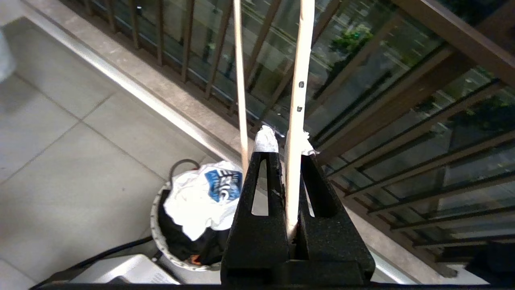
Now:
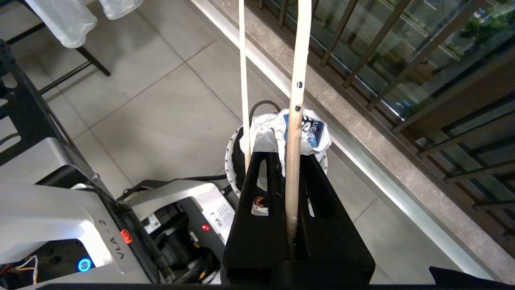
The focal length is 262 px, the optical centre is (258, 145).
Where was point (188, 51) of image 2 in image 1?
[82, 108]
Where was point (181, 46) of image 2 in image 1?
[73, 103]
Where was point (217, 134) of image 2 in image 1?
[133, 194]
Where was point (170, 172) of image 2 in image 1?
[84, 250]
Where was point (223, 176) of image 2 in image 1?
[148, 240]
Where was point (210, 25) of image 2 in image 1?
[105, 78]
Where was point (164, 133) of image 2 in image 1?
[68, 205]
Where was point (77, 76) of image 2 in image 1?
out of view
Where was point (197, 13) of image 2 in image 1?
[86, 65]
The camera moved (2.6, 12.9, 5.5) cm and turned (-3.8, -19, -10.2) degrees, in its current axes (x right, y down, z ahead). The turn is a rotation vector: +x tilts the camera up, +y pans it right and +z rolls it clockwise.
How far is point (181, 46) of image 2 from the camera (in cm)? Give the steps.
In image 1: (73, 103)
Lens distortion: small
Without the rotation = (73, 103) rotated by (3.8, 19, 10.2) degrees = (190, 72)
Disparity in y = 72 - 46 = 26 px
Pixels from centre = 72 - 145 = -73 px
Depth = (focal length * move down - pixels from centre * move ahead) / disparity = (262 * 12.9 - (-73) * 5.5) / 26 = (3379.8 - (-401.5)) / 26 = 3781.3 / 26 = 145.4 cm
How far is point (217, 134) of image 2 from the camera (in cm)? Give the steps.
In image 1: (133, 194)
Lens distortion: small
Without the rotation = (133, 194) rotated by (3.8, 19, 10.2) degrees = (224, 159)
Disparity in y = 159 - 134 = 25 px
Pixels from centre = 159 - 145 = 14 px
Depth = (focal length * move down - pixels from centre * move ahead) / disparity = (262 * 12.9 - 14 * 5.5) / 25 = (3379.8 - 77) / 25 = 3302.8 / 25 = 132.1 cm
